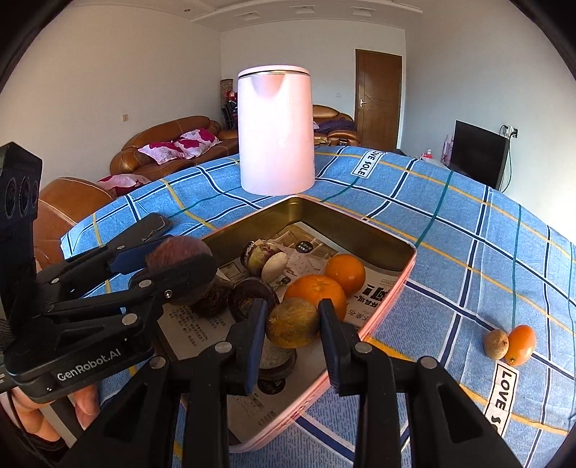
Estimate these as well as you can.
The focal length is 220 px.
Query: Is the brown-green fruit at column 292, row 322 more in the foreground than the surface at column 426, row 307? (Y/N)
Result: Y.
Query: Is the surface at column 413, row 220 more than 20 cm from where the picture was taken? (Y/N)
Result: Y.
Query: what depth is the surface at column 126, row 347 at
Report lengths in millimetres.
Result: About 62 mm.
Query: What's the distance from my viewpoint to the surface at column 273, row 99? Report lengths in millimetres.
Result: About 267 mm.
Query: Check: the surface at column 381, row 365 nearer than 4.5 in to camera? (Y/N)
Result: Y.
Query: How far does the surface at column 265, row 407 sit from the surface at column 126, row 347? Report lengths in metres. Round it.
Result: About 0.09 m.
